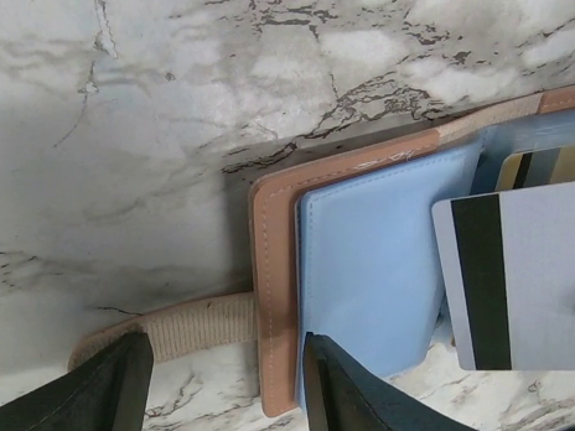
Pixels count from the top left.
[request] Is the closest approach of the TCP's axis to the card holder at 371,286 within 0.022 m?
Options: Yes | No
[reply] No
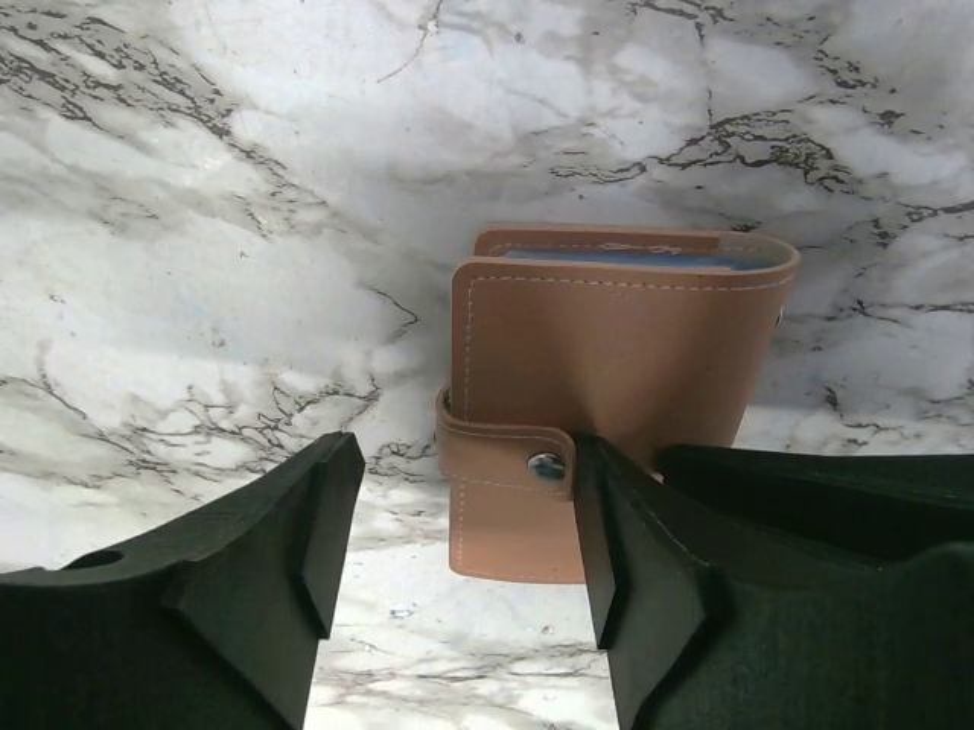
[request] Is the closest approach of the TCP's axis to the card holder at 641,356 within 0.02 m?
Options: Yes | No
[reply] No
